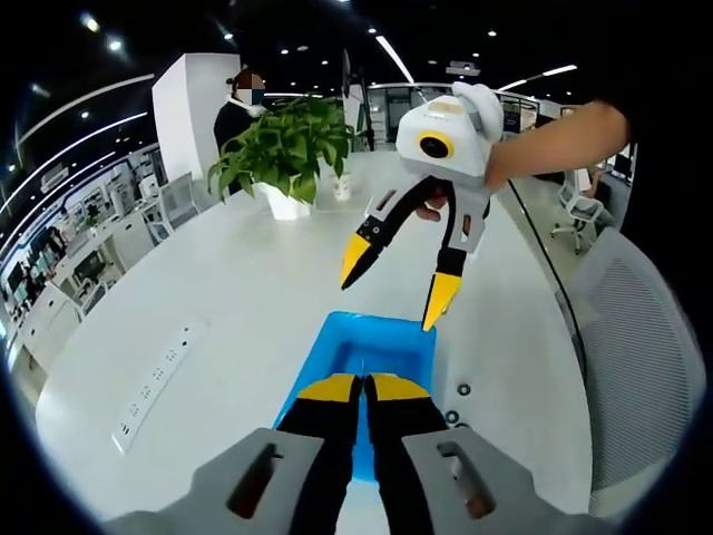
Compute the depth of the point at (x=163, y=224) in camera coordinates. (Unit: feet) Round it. 5 feet.
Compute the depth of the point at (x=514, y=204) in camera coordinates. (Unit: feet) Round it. 8 feet.
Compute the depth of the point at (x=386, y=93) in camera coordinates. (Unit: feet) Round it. 15 feet.
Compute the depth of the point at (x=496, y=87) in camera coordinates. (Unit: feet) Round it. 12 feet.
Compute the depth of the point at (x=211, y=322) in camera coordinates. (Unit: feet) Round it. 1 foot.
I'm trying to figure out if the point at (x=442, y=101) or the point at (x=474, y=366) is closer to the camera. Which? The point at (x=442, y=101).
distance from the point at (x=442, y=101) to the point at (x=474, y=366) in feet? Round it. 1 foot.
